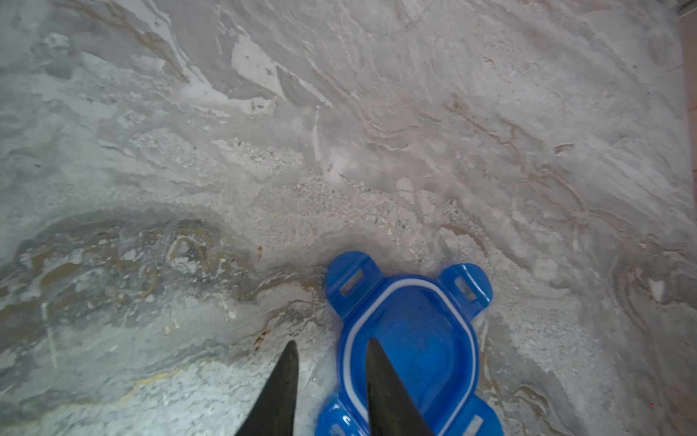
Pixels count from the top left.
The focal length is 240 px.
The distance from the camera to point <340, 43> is 0.153 meters.
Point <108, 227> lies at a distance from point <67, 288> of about 0.028 meters.
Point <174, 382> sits 0.113 meters from the camera.
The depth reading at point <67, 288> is 0.106 meters.
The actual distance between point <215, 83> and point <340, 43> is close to 0.079 meters.
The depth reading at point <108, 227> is 0.113 meters.
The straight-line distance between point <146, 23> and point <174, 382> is 0.167 meters.
